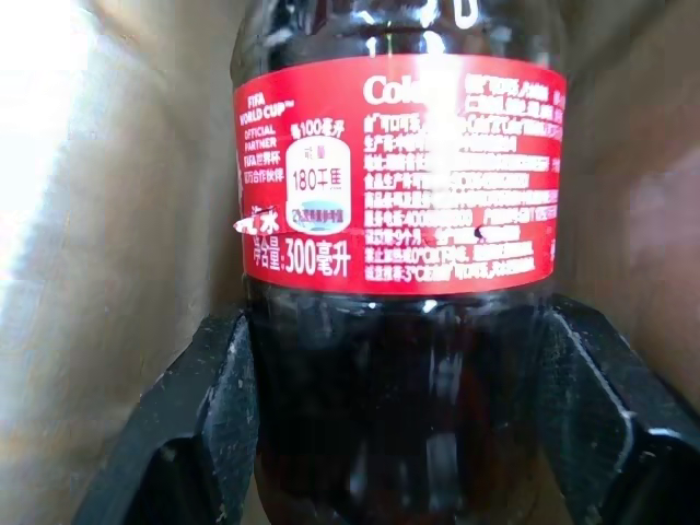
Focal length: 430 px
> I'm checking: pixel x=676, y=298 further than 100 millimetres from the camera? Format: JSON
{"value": false}
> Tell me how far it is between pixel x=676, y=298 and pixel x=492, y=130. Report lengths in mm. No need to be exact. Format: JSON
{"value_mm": 44}
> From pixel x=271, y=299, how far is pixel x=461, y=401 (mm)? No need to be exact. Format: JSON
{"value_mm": 36}
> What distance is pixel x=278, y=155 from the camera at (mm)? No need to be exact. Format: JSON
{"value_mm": 70}
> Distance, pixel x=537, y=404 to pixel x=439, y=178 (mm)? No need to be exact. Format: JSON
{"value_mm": 47}
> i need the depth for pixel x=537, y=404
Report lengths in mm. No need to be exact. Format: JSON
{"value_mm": 79}
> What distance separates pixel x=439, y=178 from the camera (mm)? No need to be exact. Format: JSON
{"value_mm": 64}
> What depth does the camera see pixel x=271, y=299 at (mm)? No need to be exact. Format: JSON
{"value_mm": 74}
